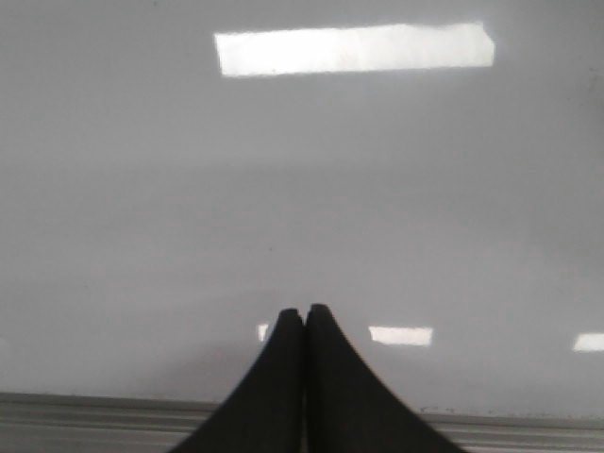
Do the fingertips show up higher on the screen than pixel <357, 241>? nope
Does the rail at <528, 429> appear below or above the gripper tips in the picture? below
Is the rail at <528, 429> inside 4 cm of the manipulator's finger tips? nope
